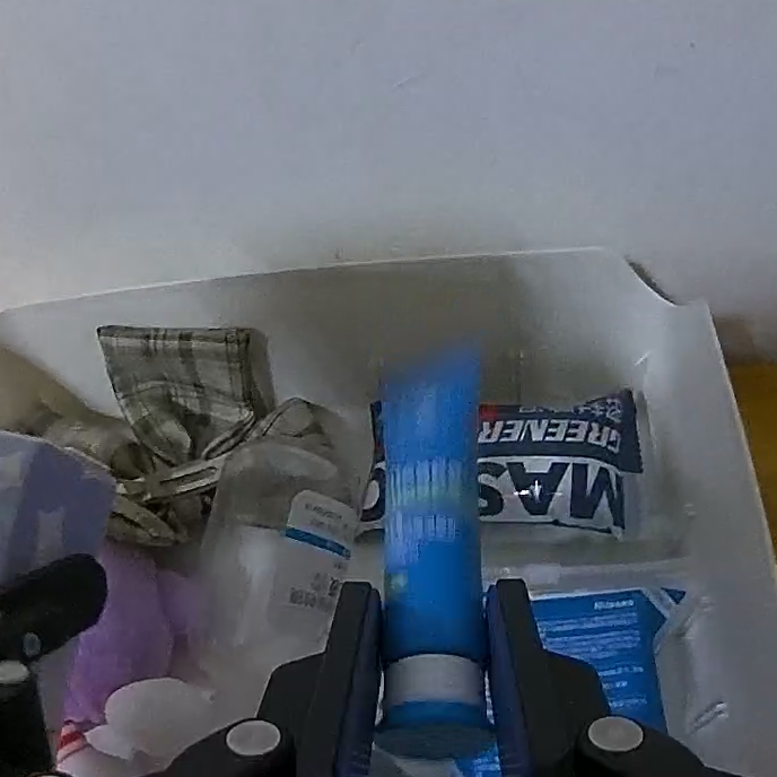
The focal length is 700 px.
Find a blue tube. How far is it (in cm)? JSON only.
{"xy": [435, 637], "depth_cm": 10.4}
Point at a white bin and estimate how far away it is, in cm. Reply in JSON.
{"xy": [560, 321], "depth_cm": 29.5}
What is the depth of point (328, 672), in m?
0.092
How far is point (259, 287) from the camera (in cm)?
28.4
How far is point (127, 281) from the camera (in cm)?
30.5
